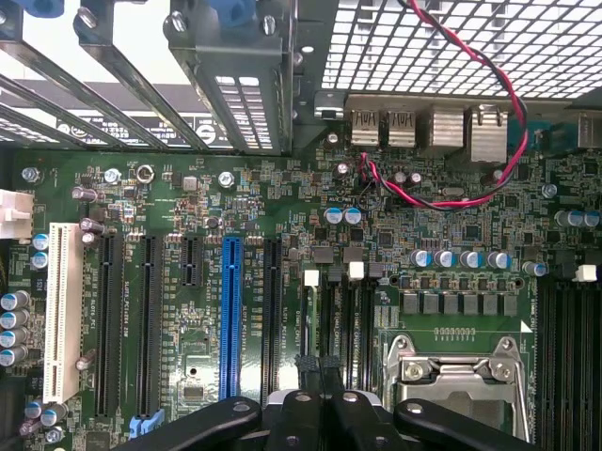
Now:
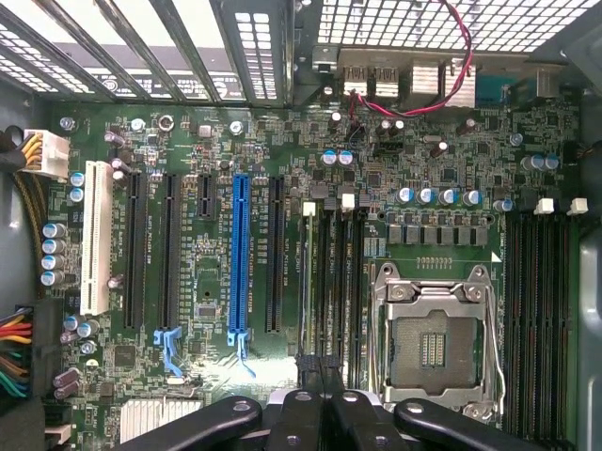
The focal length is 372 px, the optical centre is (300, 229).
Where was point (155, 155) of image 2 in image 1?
[133, 211]
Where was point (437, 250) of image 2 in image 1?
[458, 320]
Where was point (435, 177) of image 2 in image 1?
[457, 234]
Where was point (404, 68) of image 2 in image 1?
[422, 111]
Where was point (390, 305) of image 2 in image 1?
[405, 387]
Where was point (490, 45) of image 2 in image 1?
[526, 92]
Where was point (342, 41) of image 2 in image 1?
[351, 87]
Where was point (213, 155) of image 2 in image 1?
[199, 211]
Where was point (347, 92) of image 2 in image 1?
[355, 142]
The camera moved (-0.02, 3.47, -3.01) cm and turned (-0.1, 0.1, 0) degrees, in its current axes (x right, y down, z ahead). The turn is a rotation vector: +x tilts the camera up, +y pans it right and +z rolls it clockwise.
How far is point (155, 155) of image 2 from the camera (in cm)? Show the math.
Same point in image 1: (133, 211)
Lens distortion: small
With the camera's turn undone = (133, 211) rotated by (0.1, -0.1, 0) degrees = (132, 210)
Disparity in y = 210 - 155 = 55 px
Pixels from centre = 210 - 229 = -19 px
Depth = (focal length · move down - pixels from centre · move ahead) / disparity = (372 · 3.47 - (-19) · (-3.01)) / 55 = (1290.84 - 57.19) / 55 = 1233.65 / 55 = 22.4 cm
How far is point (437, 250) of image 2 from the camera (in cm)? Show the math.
Same point in image 1: (458, 320)
Lens distortion: small
With the camera's turn undone = (458, 320) rotated by (0.1, -0.1, 0) degrees = (457, 319)
Disparity in y = 319 - 250 = 69 px
Pixels from centre = 319 - 229 = 90 px
Depth = (focal length · move down - pixels from centre · move ahead) / disparity = (372 · 3.47 - 90 · (-3.01)) / 69 = (1290.84 - (-270.9)) / 69 = 1561.74 / 69 = 22.6 cm
